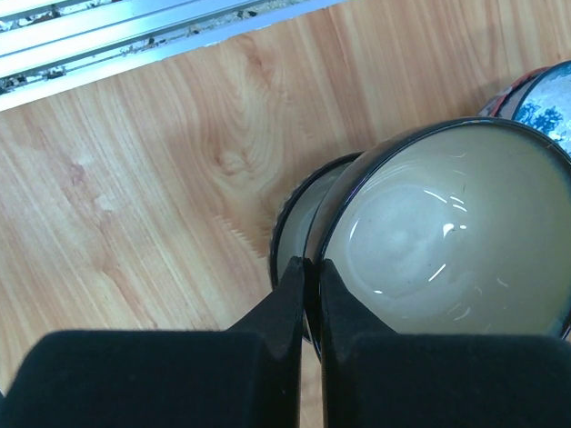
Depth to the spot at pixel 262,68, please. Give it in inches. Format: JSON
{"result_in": 9.4}
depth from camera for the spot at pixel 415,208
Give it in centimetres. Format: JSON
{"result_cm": 17.8}
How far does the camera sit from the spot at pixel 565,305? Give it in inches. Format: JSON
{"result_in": 6.2}
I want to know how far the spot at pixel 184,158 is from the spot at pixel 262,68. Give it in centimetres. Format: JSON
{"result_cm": 7.1}
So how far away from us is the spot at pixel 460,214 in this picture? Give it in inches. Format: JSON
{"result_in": 7.0}
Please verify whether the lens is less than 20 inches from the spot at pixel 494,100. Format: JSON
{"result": true}
